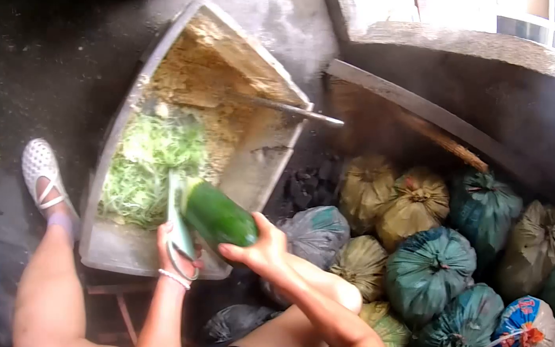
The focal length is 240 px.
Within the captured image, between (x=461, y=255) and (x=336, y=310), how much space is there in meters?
0.531

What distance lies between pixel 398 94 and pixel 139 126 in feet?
2.490

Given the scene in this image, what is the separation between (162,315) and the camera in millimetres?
309

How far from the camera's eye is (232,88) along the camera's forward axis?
53.4 cm

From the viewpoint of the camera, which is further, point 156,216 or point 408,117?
point 408,117

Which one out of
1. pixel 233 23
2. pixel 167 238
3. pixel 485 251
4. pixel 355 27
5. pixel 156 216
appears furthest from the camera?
pixel 355 27

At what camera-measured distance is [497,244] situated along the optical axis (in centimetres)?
56.9

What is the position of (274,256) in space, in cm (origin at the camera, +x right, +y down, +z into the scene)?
(-0.6, 13.1, 37.1)

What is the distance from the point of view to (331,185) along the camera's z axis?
1.021 meters

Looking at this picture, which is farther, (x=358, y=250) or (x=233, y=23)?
(x=358, y=250)

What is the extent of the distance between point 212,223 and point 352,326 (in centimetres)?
29.7

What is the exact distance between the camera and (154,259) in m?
0.447

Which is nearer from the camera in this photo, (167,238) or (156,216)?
(167,238)

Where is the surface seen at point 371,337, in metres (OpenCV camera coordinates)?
(0.137, 0.262, 0.295)

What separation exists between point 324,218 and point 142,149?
652mm

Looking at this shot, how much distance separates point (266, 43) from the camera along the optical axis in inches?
23.96

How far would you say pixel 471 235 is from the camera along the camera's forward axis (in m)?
0.634

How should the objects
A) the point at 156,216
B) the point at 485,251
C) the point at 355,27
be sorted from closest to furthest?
the point at 156,216 < the point at 485,251 < the point at 355,27

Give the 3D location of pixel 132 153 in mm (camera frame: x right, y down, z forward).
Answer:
(-301, -35, 435)

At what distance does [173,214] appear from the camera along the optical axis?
433 mm

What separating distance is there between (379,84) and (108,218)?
0.894 m

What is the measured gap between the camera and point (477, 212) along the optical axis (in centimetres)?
64.0

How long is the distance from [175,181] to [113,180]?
152mm
